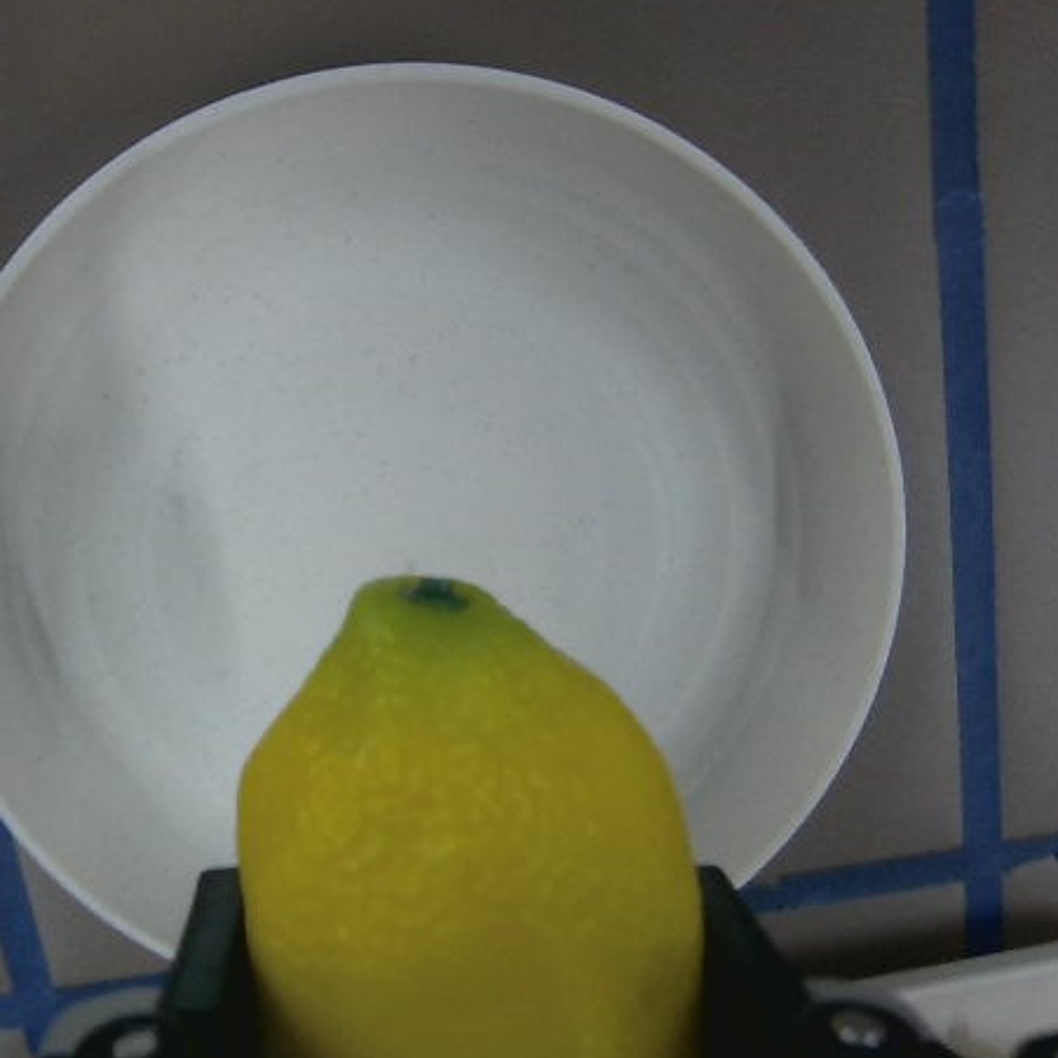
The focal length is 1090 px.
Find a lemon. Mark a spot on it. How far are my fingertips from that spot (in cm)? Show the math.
Where the fingertips would meet: at (460, 923), depth ≈ 16.0 cm
Lemon: at (465, 857), depth ≈ 12.3 cm
Ahead = object depth - fingertip depth = 12.3 - 16.0 = -3.7 cm
Right of the fingertips ≈ -0.2 cm
Down from the fingertips ≈ -2.1 cm
Distance = sqrt(ahead^2 + right^2 + down^2) = sqrt((-3.7)^2 + (-0.2)^2 + (-2.1)^2) = 4.3 cm
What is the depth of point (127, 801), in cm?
24.4
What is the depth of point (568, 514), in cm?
24.0
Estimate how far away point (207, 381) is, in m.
0.229
